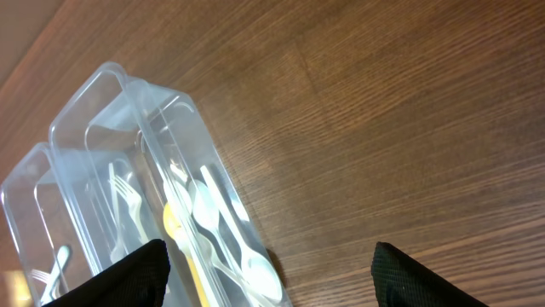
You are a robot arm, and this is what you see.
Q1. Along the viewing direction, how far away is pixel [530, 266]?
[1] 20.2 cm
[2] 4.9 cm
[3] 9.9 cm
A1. 1

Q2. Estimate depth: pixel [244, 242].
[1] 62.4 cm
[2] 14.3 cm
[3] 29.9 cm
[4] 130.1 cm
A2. 3

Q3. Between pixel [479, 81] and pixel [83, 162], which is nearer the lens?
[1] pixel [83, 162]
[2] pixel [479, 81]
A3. 2

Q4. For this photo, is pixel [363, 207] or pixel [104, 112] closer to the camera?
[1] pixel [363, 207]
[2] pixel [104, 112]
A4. 1

